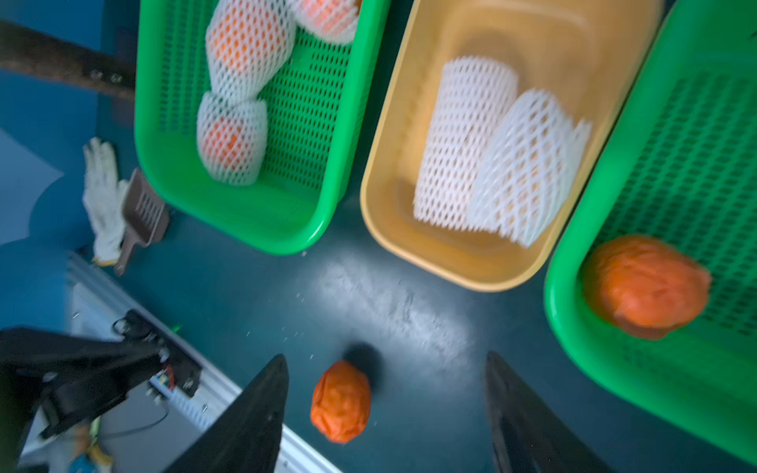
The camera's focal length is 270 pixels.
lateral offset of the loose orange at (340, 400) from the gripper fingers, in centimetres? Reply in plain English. The TCP must translate sideways to align with the loose orange at (340, 400), by 4.5 cm to the left.
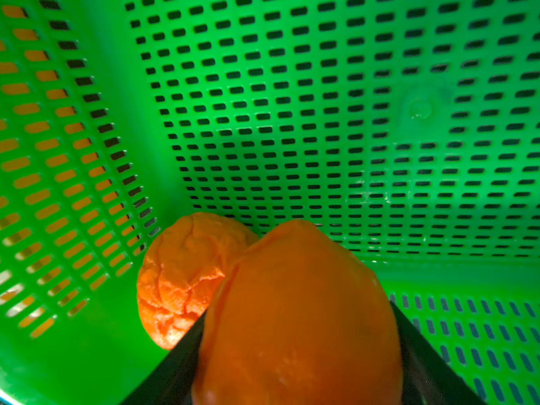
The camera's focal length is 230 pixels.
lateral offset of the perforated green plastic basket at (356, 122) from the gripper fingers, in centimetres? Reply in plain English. The TCP must translate sideways to align with the perforated green plastic basket at (356, 122), by 3.3 cm to the right.
